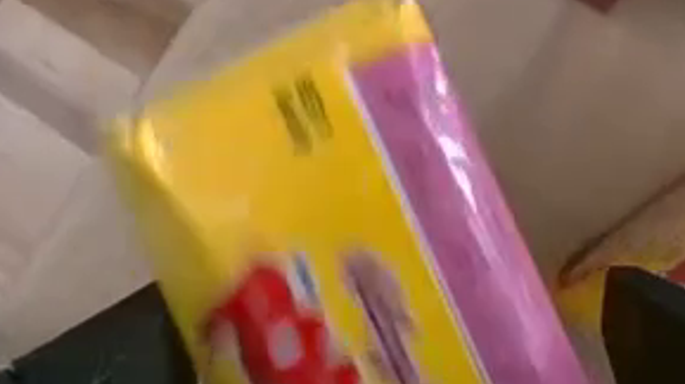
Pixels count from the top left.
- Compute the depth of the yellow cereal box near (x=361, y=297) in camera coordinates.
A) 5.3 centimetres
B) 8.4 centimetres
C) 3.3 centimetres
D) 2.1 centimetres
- B
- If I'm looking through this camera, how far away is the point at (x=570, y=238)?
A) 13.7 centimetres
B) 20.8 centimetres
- B
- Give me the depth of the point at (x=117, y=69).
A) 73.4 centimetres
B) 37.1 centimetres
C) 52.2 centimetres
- B
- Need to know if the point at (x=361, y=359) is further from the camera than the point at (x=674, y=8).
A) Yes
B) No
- B
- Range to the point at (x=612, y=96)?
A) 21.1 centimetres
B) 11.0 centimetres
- A
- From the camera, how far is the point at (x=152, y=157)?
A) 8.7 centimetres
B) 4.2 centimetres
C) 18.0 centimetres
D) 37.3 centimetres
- A
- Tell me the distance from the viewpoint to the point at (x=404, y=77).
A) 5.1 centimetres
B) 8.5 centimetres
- B
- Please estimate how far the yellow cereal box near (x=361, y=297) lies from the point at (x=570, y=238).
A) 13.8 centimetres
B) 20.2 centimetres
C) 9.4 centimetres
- A
